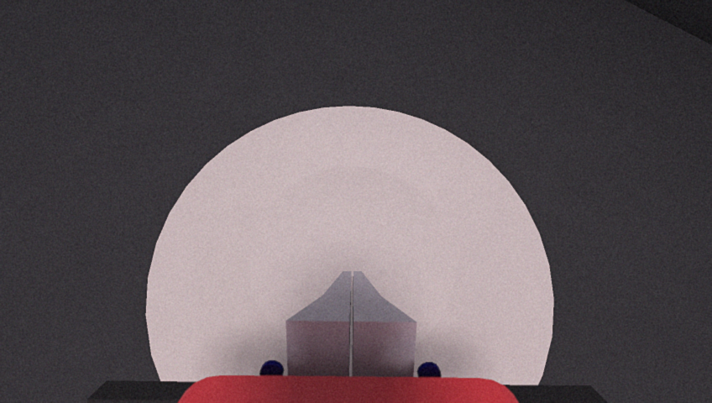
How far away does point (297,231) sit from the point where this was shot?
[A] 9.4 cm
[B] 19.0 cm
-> B
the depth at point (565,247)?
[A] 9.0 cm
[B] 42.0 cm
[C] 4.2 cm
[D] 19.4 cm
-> D
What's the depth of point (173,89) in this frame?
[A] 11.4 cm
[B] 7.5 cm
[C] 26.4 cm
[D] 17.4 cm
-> C
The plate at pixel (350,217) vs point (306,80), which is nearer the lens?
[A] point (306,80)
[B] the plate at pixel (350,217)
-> B
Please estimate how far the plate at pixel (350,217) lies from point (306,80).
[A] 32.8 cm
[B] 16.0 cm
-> B
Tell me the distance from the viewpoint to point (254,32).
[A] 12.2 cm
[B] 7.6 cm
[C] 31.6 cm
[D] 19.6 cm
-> C
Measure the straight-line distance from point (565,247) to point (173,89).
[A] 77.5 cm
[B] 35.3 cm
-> B
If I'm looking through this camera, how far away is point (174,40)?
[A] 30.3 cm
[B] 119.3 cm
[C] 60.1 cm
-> A
